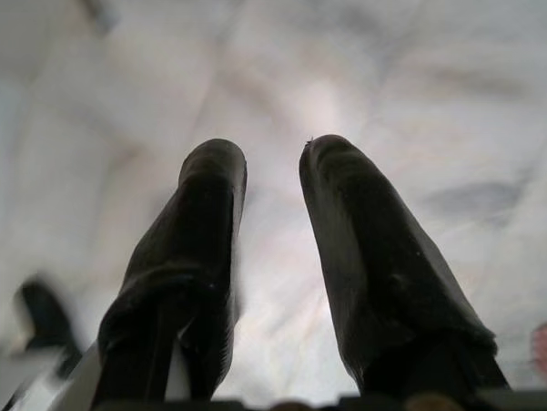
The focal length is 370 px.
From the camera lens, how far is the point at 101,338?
7.6 cm

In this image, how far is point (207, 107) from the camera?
1.963 ft

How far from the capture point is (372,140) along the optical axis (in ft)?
2.039

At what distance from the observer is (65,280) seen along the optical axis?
610 millimetres

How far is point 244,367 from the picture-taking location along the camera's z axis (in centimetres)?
64.5

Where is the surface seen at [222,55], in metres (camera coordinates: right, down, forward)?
(-0.085, -0.248, 0.592)

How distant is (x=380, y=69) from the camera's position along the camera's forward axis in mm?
612

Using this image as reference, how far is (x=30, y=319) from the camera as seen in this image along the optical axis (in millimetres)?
604

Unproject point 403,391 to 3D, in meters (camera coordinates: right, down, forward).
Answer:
(0.029, 0.042, 0.084)

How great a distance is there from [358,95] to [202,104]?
26.1 cm

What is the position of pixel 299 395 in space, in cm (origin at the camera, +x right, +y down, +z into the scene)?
(4.6, 33.7, 65.7)

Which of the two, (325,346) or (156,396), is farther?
(325,346)

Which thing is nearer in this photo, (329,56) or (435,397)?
(435,397)

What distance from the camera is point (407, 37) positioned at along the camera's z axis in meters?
0.622

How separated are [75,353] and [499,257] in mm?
786

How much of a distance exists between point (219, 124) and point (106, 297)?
0.349 m

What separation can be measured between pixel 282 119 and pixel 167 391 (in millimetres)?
568

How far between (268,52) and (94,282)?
0.483 metres

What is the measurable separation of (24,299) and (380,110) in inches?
26.68

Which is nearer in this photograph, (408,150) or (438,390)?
(438,390)

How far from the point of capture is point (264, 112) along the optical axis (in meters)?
0.603
